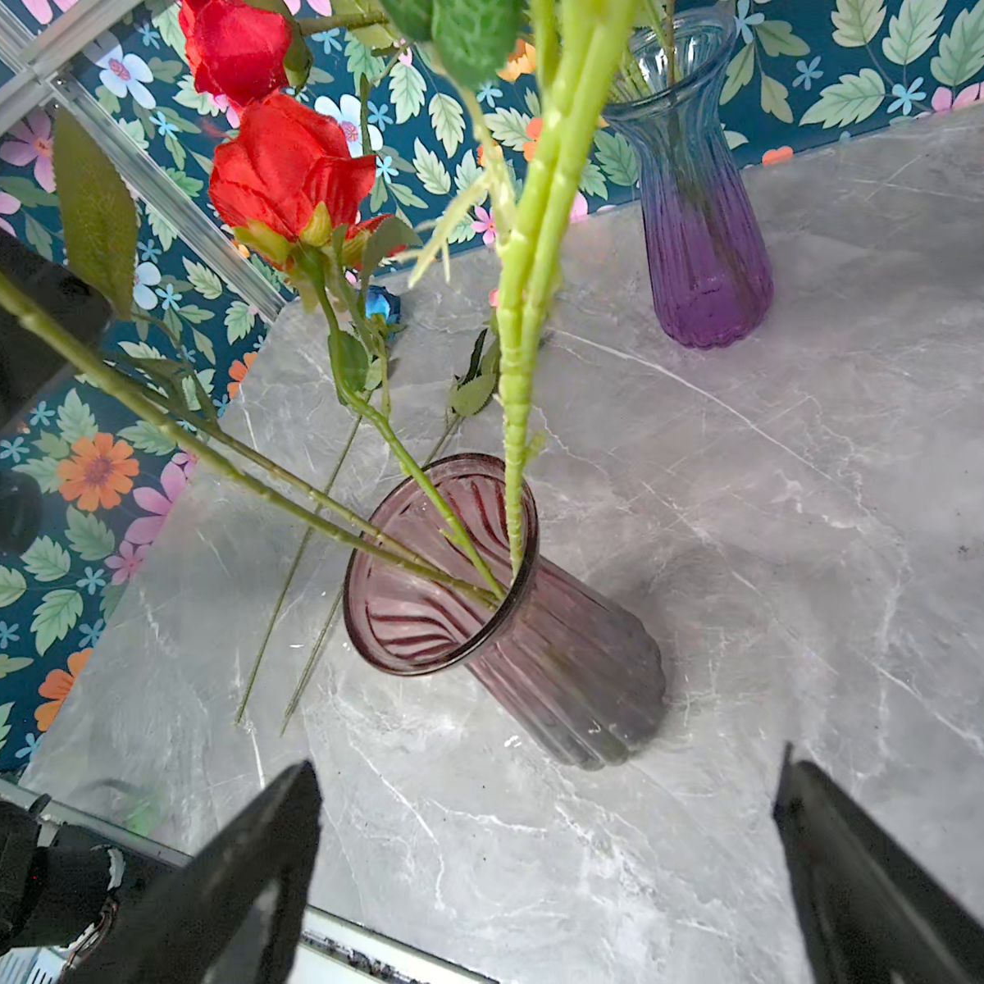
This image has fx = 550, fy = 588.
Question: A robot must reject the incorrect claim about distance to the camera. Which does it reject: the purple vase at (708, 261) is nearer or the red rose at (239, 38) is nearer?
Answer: the purple vase is nearer

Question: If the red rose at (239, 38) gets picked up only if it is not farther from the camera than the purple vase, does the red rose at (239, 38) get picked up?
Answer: yes

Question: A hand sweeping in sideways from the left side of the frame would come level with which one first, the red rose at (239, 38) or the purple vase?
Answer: the red rose

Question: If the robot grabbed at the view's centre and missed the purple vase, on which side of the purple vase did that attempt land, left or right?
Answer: left

